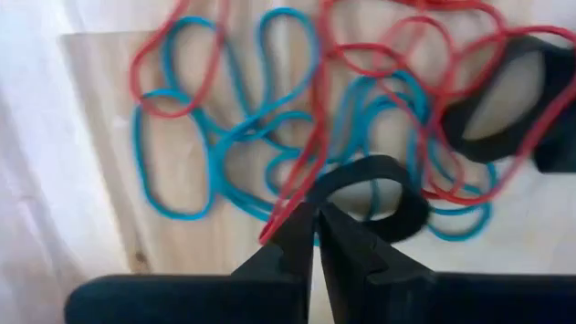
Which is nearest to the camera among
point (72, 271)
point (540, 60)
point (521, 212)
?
point (540, 60)

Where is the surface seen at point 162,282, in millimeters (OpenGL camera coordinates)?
(-15, -14, -35)

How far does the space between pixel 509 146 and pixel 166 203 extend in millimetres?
151

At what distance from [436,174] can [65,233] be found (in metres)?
0.184

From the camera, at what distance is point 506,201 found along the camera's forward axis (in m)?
0.136

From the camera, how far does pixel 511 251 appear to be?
147 mm

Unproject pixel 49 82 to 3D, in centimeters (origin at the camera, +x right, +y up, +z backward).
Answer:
(-9.8, 3.3, -12.2)

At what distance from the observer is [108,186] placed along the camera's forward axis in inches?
5.50

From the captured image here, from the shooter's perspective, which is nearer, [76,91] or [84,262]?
[76,91]

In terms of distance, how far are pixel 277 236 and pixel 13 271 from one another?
17.5 cm

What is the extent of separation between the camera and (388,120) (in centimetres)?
12.2

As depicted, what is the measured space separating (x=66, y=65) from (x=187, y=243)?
9.4 cm

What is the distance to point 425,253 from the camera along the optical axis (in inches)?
5.84

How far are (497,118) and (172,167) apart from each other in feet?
0.464

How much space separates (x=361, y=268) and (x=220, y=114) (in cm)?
8.8

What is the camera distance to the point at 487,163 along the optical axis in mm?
128

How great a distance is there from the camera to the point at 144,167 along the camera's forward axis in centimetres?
13.5

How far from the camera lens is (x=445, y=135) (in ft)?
0.387

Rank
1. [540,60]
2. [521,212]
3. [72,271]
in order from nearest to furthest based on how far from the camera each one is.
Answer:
1. [540,60]
2. [521,212]
3. [72,271]

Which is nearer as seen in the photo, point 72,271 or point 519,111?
point 519,111

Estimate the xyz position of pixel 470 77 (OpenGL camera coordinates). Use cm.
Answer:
(7.1, 3.3, -11.4)

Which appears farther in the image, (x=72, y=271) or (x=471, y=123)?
(x=72, y=271)

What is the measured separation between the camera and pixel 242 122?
0.410 feet
